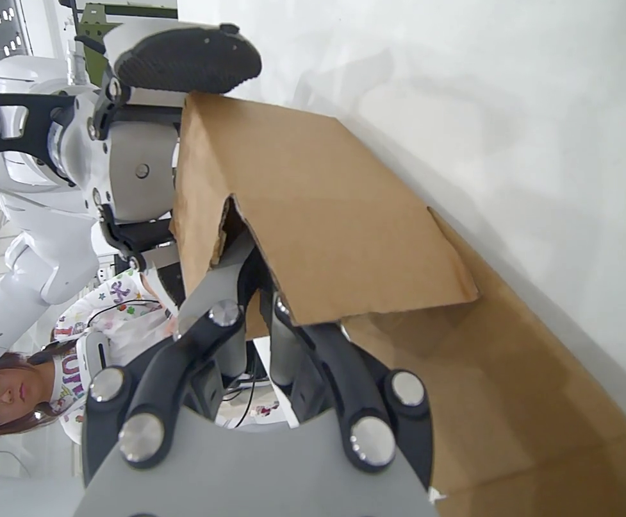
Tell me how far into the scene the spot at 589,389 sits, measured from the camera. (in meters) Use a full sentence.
The estimated depth of the spot at 589,389 from the camera is 0.096 m.
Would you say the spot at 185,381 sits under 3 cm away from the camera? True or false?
false
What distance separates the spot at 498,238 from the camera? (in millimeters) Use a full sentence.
Measured from the camera, the spot at 498,238 is 111 mm away.
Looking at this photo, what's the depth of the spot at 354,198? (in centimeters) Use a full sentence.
In this image, the depth of the spot at 354,198 is roughly 11.3 cm.
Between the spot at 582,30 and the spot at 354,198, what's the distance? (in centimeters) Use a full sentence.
The straight-line distance between the spot at 582,30 and the spot at 354,198 is 7.7 cm.
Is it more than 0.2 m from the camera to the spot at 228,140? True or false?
false
